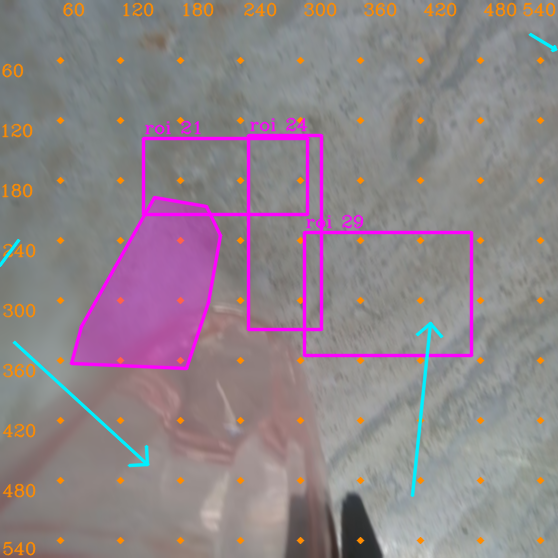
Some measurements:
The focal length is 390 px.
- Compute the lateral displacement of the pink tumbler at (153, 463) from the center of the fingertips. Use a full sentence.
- The side-to-side move that centers the gripper on the pink tumbler at (153, 463) is 0.068 metres left.
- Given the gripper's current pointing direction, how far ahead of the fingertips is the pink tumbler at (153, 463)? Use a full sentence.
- The approach depth from the fingertips to the pink tumbler at (153, 463) is about 0.048 metres.
